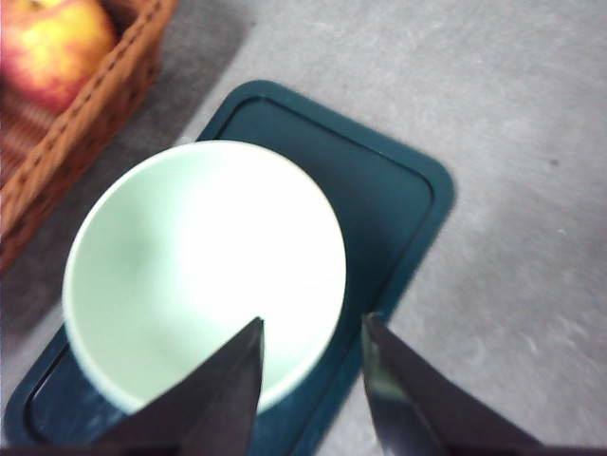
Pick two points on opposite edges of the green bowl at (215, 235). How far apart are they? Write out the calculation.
Physical size ≈ 13.1 cm
Edges: (64, 278), (345, 274)
Size in the image = sqrt((345 - 64)^2 + (278 - 274)^2) = 281 px
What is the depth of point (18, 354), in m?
0.256
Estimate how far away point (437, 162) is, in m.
0.258
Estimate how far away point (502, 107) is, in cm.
27.4
